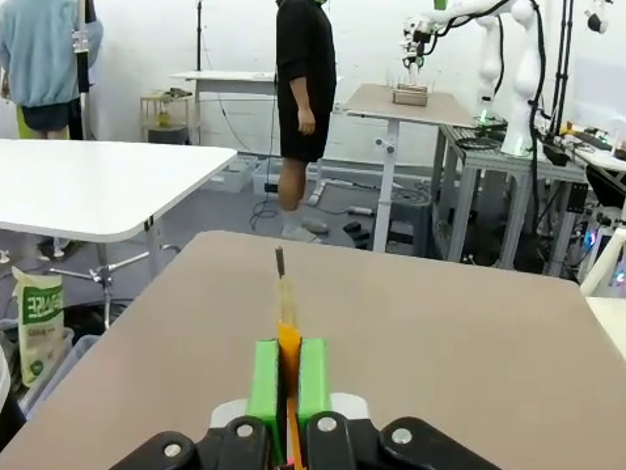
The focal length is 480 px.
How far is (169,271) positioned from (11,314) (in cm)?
167.6

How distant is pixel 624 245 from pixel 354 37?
285.6 centimetres

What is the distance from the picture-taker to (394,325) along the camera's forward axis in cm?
54.2

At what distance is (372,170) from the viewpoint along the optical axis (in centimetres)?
377.2

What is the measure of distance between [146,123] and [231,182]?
2.859ft

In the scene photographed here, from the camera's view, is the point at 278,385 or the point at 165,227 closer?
the point at 278,385

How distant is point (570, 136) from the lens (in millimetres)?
2208

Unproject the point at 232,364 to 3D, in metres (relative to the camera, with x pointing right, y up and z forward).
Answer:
(-0.080, -0.130, 0.458)

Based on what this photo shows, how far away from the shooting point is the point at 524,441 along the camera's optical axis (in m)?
0.375

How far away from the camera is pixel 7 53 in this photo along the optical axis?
1.972m

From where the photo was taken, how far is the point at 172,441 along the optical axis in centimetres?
10.3

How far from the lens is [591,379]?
0.454 metres

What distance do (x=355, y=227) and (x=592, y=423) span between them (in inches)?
99.24

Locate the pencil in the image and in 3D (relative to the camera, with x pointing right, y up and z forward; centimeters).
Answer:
(287,335), at (-0.8, -3.2, 14.9)

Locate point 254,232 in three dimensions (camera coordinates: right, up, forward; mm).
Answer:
(-351, 16, 2848)

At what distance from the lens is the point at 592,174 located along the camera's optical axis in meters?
2.435

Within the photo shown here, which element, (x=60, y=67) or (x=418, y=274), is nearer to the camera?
(x=418, y=274)

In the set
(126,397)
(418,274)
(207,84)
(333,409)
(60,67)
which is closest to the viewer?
(333,409)
